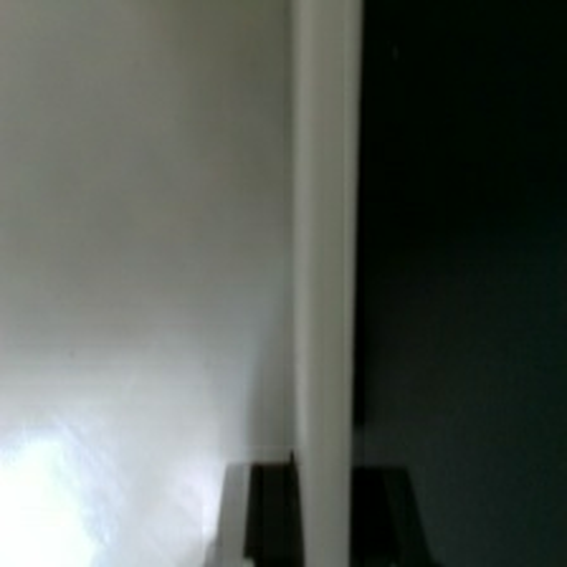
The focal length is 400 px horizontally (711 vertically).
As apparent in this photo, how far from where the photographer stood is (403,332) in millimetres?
114

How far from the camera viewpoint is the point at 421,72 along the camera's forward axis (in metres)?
0.102

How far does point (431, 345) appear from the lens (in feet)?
0.378

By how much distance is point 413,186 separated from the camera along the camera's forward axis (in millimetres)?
107

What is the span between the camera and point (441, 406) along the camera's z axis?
0.119 m

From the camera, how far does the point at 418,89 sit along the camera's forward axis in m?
0.102

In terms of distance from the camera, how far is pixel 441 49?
10.1 centimetres

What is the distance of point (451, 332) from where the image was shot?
0.115m
